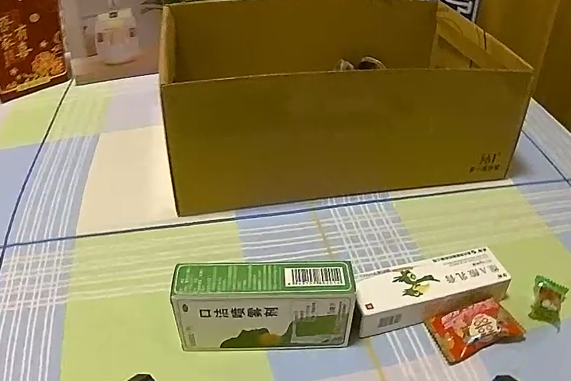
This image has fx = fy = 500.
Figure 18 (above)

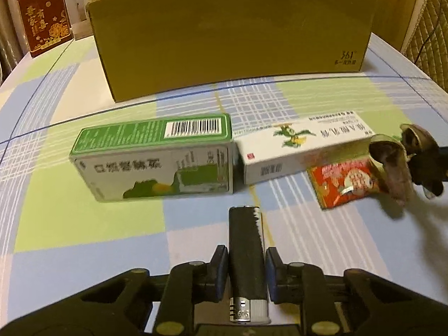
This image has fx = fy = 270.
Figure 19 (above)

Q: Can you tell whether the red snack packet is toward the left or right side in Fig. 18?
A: right
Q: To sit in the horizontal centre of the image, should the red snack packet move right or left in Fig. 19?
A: left
